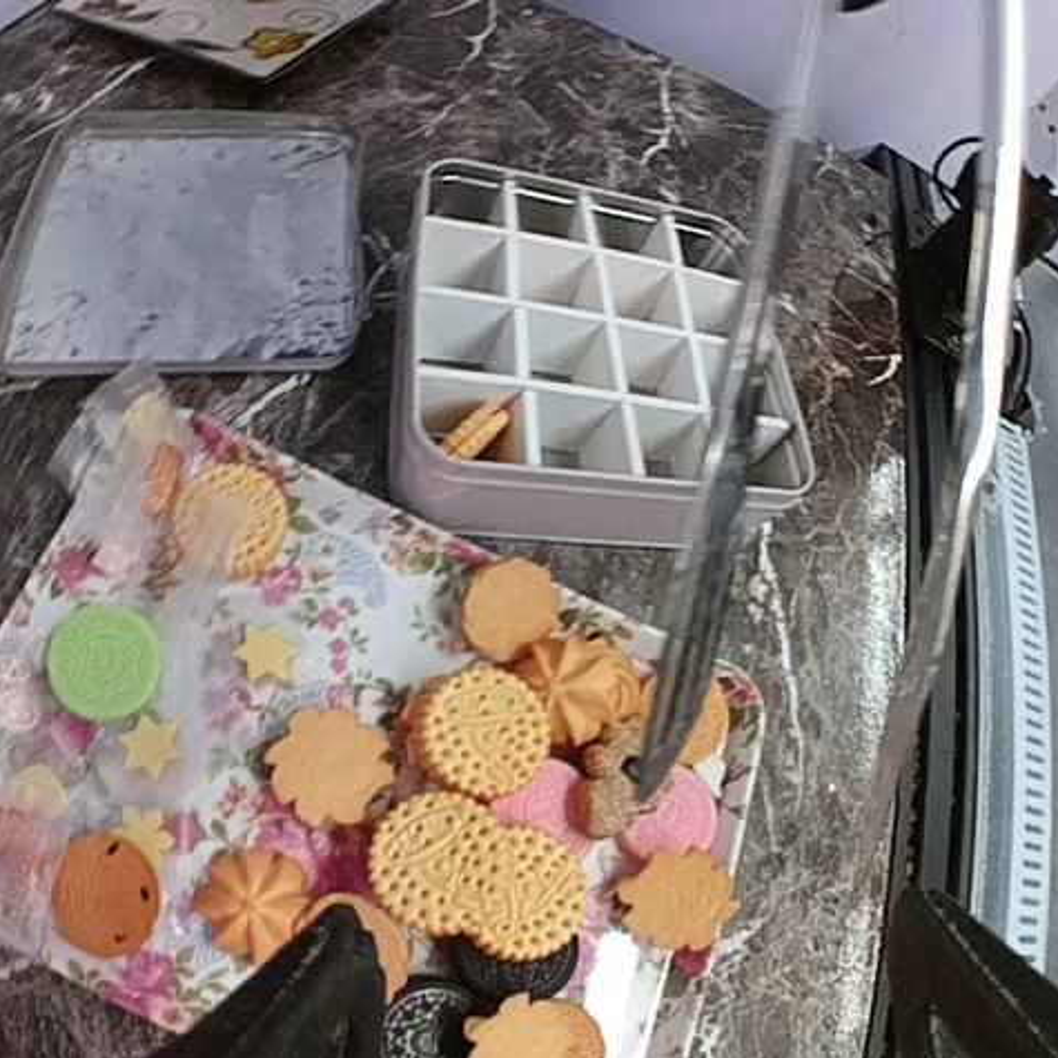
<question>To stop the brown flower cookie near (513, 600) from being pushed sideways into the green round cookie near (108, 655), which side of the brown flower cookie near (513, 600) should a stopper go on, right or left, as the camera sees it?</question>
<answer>Left.</answer>
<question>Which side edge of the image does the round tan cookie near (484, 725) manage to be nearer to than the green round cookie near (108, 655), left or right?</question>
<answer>Right.</answer>
